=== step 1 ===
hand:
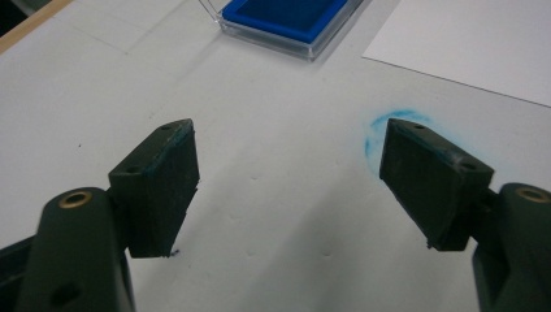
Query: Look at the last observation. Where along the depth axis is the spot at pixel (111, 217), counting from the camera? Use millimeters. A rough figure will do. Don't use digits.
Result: sixty-three millimetres
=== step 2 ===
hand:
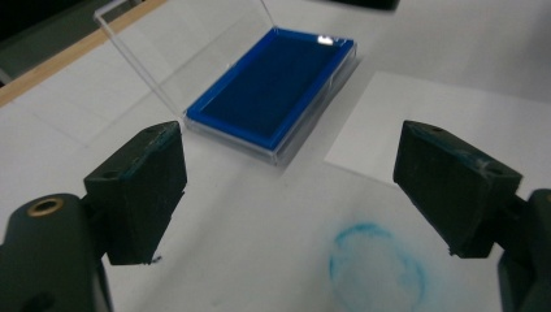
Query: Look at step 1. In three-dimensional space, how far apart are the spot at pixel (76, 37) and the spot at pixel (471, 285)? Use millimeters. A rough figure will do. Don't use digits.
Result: three hundred sixty-seven millimetres
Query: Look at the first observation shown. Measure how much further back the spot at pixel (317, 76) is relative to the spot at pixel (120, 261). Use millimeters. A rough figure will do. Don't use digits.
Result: one hundred thirty millimetres
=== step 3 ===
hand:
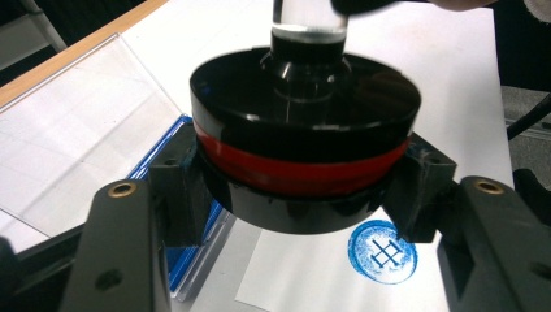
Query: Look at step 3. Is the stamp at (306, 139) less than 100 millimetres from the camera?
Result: yes
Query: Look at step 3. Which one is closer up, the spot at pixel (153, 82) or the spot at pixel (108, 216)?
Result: the spot at pixel (108, 216)
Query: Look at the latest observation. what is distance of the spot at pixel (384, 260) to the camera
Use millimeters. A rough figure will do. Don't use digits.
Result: one hundred seventy-nine millimetres
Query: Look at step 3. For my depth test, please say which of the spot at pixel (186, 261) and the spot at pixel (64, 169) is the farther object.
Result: the spot at pixel (64, 169)
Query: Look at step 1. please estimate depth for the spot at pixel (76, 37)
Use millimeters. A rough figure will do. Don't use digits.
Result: two hundred eighty millimetres
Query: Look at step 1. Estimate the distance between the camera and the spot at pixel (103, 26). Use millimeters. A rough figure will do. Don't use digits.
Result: two hundred seventy-nine millimetres
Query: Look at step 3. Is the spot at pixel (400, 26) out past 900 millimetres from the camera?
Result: no
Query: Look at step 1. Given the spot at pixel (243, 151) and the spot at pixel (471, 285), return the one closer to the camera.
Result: the spot at pixel (471, 285)
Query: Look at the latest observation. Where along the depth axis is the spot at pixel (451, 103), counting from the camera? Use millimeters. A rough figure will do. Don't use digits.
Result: two hundred sixty-nine millimetres
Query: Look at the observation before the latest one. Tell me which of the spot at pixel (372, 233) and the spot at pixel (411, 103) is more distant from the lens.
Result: the spot at pixel (411, 103)
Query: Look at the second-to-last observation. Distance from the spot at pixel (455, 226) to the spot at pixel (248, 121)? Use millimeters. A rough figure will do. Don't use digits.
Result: one hundred fifty-five millimetres
